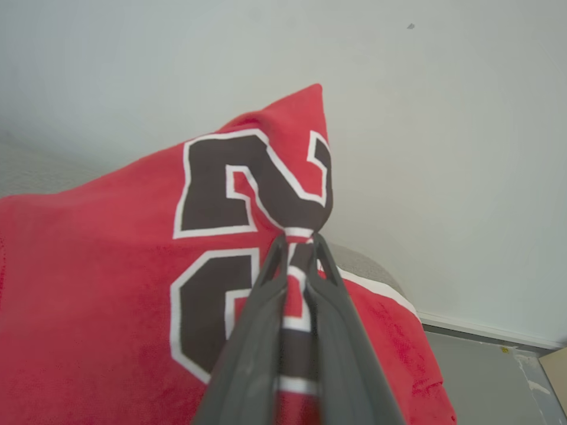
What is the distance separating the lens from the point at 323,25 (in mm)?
294

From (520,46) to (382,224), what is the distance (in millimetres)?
269

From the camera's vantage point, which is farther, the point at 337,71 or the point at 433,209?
the point at 433,209

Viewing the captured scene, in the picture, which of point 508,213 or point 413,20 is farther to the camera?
point 508,213

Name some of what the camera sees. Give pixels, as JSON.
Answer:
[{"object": "dark number", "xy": [208, 181]}]

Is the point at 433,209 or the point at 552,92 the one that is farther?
the point at 433,209

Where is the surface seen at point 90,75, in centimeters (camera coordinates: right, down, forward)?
(-21.3, -15.1, 34.3)

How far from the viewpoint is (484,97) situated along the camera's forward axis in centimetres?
32.0

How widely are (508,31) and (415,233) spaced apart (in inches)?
11.05

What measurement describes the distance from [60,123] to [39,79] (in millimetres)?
50

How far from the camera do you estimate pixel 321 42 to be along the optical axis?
0.30 meters

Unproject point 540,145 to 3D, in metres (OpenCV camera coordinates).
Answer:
(0.333, -0.089, 0.346)

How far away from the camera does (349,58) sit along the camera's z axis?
31.0 centimetres

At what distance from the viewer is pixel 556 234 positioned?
43.6 cm

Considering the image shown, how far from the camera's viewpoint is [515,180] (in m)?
0.38

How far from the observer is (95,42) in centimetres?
32.2

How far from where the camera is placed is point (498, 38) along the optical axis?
284mm

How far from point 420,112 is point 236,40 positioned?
21.8 centimetres
